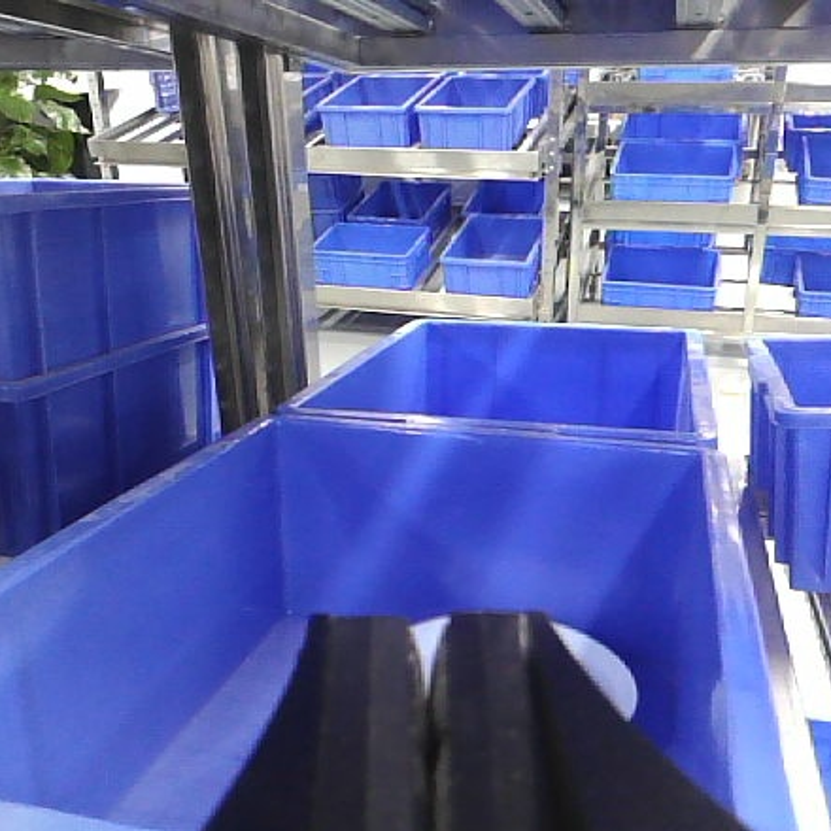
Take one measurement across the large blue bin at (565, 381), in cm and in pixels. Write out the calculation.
Real size ≈ 34.7 cm
Endpoints: (337, 370), (708, 389)
Apparent size = √((708 − 337)² + (389 − 370)²) = 371 px
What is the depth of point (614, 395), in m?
1.125
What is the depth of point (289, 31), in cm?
85.7
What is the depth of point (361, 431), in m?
0.705
